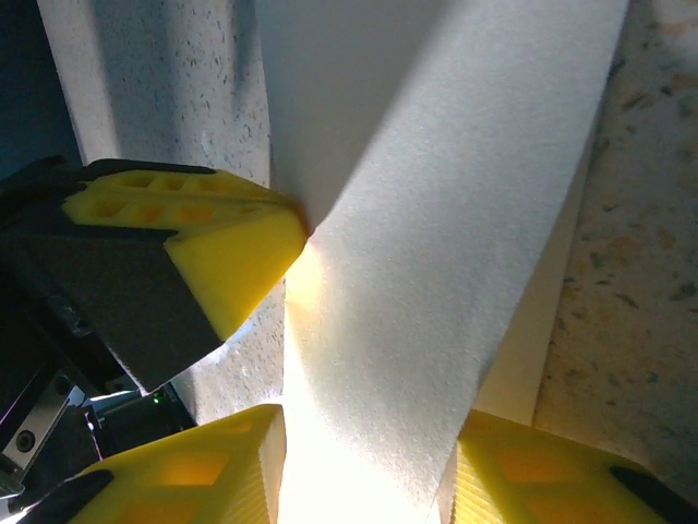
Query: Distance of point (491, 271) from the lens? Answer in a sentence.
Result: Its depth is about 8 centimeters.
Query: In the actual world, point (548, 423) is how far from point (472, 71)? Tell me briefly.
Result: Straight line: 7 centimeters.
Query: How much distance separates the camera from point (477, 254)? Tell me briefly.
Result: Maybe 8 centimeters.
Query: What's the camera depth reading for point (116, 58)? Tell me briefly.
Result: Depth: 27 centimeters.
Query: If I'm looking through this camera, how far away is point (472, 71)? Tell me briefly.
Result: 7 centimeters from the camera.
